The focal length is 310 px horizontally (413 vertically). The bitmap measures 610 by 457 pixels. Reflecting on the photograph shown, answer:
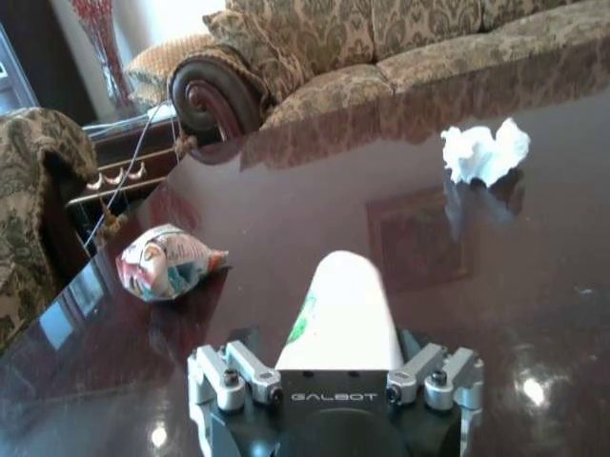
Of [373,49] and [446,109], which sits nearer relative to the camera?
[446,109]

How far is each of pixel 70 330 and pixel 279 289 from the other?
23.6cm

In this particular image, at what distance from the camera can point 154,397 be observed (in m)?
0.243

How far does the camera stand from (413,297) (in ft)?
0.860

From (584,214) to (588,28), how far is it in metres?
1.168

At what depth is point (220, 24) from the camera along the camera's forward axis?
49.24 inches

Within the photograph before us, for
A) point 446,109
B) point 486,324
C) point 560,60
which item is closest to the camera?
point 486,324

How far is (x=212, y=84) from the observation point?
116.0 cm

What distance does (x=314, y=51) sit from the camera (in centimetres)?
159.2

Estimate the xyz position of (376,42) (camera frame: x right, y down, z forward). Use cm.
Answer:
(34.2, -72.3, 156.5)

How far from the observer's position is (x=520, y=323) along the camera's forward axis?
0.222 meters

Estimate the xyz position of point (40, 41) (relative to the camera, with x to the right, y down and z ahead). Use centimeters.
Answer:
(-159.9, -85.7, 184.4)

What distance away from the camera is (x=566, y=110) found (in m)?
0.483

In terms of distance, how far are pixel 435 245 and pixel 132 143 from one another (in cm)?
137.9

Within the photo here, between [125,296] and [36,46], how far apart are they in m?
2.187

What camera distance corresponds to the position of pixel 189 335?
287 mm

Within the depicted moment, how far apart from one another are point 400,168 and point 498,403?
0.314m

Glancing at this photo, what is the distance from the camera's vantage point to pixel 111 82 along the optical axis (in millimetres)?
1901

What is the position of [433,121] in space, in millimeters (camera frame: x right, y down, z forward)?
(235, -158, 583)

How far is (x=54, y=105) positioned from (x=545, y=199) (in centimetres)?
241.9

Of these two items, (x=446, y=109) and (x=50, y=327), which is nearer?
(x=50, y=327)

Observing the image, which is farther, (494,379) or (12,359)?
(12,359)

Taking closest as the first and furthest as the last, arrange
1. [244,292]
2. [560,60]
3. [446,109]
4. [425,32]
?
1. [244,292]
2. [446,109]
3. [560,60]
4. [425,32]
